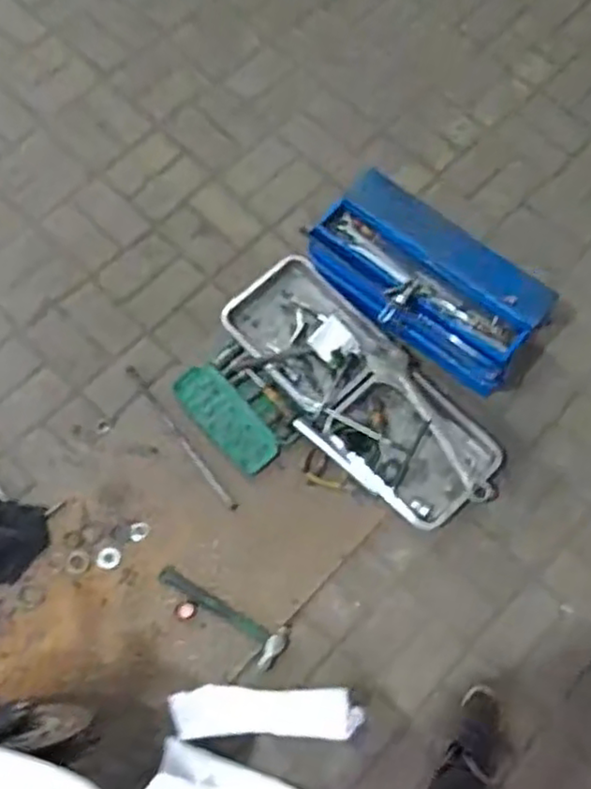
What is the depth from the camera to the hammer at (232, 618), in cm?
147.6
